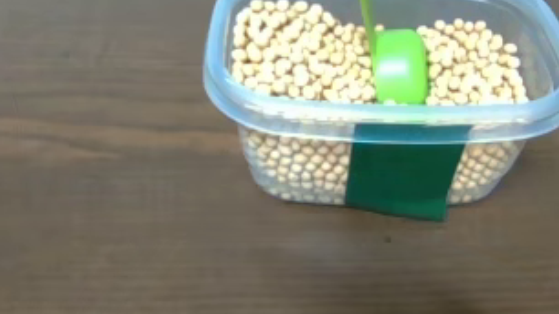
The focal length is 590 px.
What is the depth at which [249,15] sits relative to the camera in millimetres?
290

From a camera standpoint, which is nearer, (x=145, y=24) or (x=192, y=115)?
(x=192, y=115)

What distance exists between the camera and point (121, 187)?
300 millimetres

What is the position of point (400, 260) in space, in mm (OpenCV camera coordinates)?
(56, 47, 267)

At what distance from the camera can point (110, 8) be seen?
42.3 centimetres

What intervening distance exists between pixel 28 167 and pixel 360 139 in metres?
0.179

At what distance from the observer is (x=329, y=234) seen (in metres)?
0.278

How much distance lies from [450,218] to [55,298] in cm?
18.5

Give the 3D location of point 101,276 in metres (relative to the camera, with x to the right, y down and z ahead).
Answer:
(-0.078, 0.053, 0.260)

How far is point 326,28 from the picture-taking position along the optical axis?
29.9 centimetres

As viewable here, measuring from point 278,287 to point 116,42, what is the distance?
8.44 inches

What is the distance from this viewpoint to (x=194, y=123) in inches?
13.18

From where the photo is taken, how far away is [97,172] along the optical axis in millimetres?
307

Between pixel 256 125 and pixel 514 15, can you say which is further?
pixel 514 15

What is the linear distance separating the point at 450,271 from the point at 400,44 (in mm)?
110

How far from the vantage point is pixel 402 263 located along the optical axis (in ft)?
0.869

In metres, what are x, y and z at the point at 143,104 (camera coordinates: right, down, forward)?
(-0.077, -0.029, 0.347)

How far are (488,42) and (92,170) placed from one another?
211 millimetres

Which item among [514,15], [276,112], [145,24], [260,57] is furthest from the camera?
[145,24]

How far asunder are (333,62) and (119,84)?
0.463 ft

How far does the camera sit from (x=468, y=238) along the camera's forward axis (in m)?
0.276

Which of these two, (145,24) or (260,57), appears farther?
(145,24)

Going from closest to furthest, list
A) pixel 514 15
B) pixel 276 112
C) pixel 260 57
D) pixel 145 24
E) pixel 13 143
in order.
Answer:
pixel 276 112, pixel 260 57, pixel 514 15, pixel 13 143, pixel 145 24
